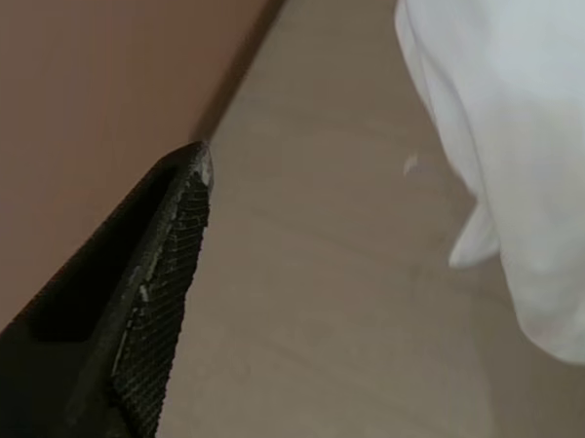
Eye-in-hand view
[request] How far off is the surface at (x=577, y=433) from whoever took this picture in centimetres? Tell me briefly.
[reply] 74.4 cm or so.
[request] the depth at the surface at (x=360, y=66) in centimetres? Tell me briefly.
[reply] It's about 113.1 cm away.
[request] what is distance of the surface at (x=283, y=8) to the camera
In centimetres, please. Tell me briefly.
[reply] 130.1 cm or so.
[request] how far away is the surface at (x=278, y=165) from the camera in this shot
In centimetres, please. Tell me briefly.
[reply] I'd estimate 115.3 cm.
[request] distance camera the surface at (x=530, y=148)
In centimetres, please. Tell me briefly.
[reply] Looks like 29.8 cm.
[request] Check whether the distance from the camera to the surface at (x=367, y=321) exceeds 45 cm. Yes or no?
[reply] Yes
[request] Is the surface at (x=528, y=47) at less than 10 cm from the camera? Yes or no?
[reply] No
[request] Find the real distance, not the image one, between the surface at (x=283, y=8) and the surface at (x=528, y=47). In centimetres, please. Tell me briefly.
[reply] The distance is about 107.7 cm.
